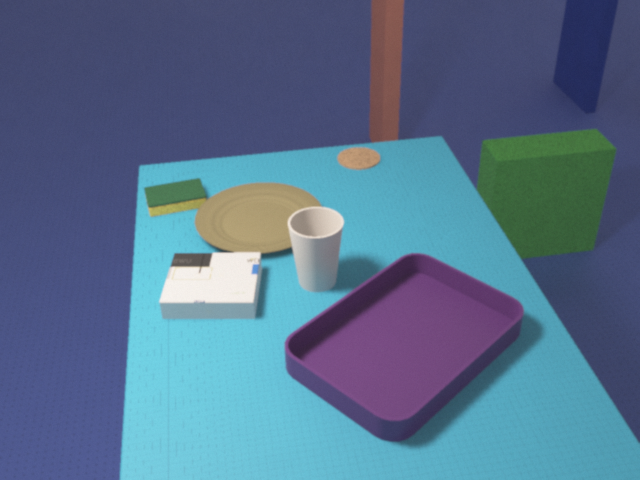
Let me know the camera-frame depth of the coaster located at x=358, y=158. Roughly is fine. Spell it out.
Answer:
sixty inches
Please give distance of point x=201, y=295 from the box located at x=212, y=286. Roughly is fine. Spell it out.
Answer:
one inch
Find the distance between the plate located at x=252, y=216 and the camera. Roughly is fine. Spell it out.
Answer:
fifty-three inches
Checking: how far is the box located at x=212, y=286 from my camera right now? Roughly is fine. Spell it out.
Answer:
forty-five inches
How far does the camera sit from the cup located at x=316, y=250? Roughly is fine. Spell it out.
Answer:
forty-four inches
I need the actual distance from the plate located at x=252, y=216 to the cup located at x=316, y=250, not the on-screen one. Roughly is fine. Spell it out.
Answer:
ten inches
